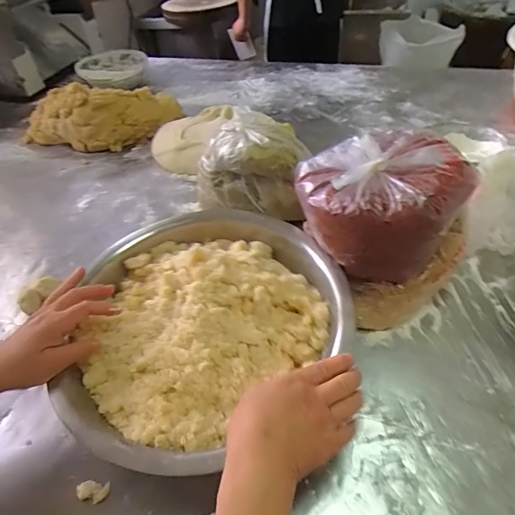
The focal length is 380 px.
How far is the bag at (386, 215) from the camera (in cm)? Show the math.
Edges: (294, 183), (478, 183)
Real size ≈ 25.0 cm
Size in pixels = 478 − 294 = 184 px
Depth = focal length × real size ÷ size in pixels = 380 × 25.0 ÷ 184 = 51.6 cm
